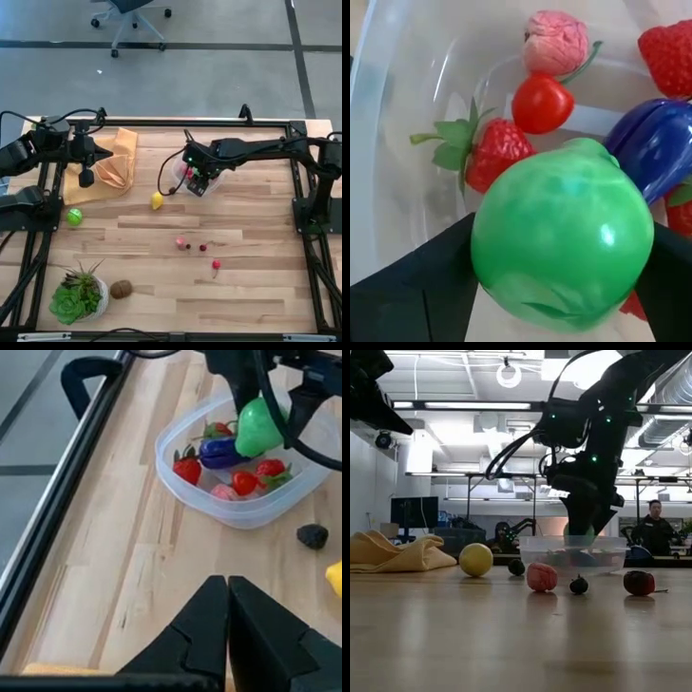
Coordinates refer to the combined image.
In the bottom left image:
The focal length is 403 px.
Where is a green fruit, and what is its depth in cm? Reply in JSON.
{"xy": [259, 425], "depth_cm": 38.9}
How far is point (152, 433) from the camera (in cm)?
54.0
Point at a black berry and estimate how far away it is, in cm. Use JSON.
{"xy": [314, 534], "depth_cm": 36.9}
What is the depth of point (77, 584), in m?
0.405
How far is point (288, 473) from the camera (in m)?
0.436
